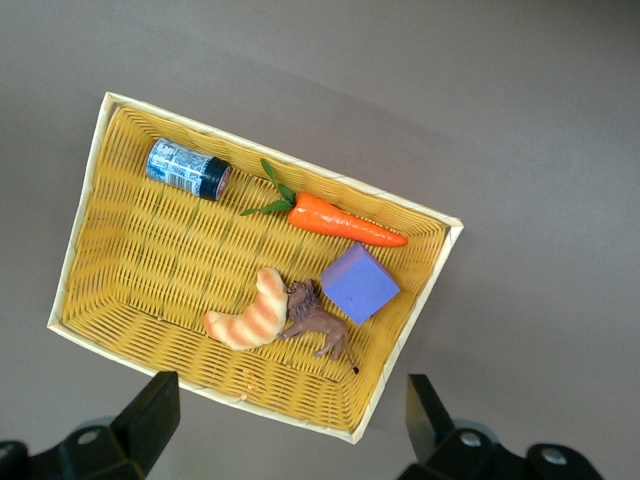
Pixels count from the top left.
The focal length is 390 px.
Quick check: how far is the surface at (x=307, y=106) from the surface at (x=47, y=420)?
55.3 cm
does the surface at (x=51, y=280) exceed 40 cm in distance from the camera
Yes
Would the yellow basket at pixel (x=378, y=345) be more than 70 cm from the camera in this shot?
No
